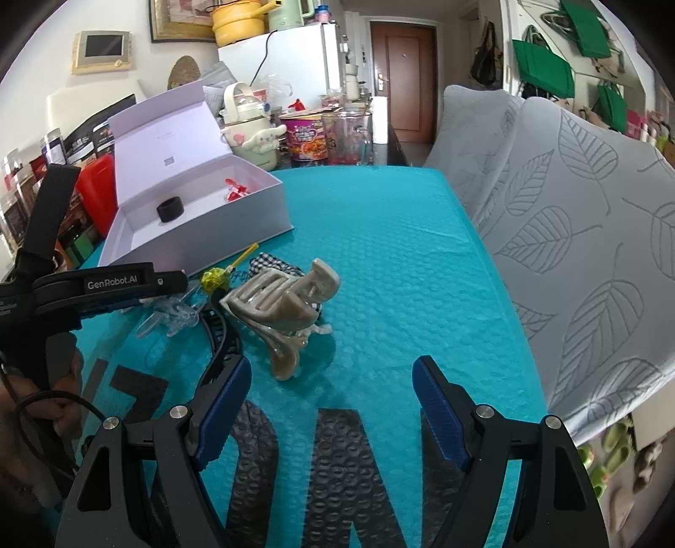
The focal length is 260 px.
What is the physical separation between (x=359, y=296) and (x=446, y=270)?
81 millimetres

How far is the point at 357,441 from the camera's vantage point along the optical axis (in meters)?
0.127

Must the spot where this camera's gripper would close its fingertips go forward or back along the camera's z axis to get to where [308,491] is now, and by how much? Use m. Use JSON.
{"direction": "back", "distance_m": 0.022}

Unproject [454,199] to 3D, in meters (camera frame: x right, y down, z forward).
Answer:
(0.152, -0.110, 0.286)

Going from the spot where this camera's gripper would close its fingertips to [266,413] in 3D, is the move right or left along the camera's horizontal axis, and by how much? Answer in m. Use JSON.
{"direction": "left", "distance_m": 0.041}

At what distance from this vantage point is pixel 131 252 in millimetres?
192

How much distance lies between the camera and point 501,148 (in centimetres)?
43.4

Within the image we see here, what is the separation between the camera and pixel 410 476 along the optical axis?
4.22 inches

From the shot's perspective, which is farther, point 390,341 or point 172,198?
point 172,198

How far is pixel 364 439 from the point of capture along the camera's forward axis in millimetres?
127

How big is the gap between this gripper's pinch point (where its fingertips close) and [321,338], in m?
0.052

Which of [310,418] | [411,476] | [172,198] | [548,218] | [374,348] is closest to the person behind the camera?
[411,476]

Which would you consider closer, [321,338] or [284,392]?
[284,392]

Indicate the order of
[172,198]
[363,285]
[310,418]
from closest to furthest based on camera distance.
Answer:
[310,418] < [363,285] < [172,198]

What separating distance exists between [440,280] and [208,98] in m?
0.673

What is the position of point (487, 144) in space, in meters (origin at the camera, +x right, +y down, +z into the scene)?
(0.377, -0.347, 0.477)

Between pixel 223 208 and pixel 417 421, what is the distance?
0.240m

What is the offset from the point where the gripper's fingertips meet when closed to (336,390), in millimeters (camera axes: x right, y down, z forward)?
(2, 27, 22)

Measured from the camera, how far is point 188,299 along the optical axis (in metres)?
0.219

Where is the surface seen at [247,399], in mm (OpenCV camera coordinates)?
(-54, 72, 149)

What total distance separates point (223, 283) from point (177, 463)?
0.174 metres

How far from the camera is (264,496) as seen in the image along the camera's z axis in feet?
0.342

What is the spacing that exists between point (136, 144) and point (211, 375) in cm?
50.4

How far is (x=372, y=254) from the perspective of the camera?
9.43 inches

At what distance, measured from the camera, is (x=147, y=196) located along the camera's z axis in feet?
1.090

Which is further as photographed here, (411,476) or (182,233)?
(182,233)

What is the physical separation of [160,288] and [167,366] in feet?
0.219
